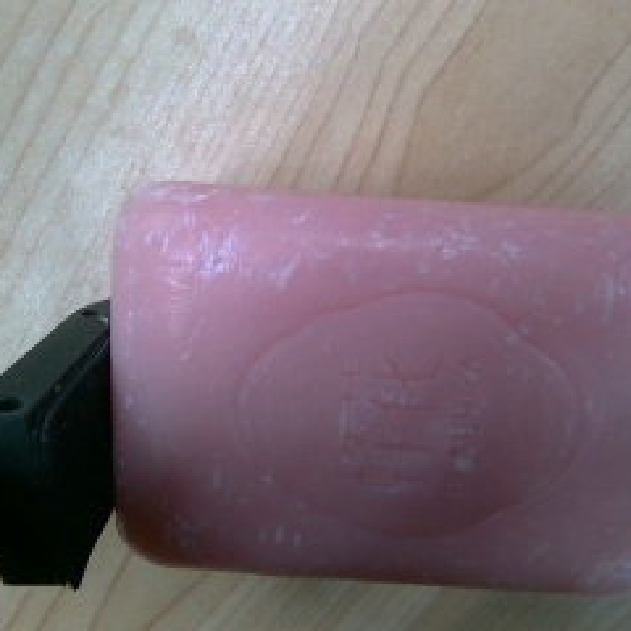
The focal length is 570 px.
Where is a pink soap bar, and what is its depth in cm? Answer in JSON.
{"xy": [411, 369], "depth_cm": 6.6}
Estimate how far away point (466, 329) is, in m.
0.065
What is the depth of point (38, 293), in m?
0.099
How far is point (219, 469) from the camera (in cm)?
7.0
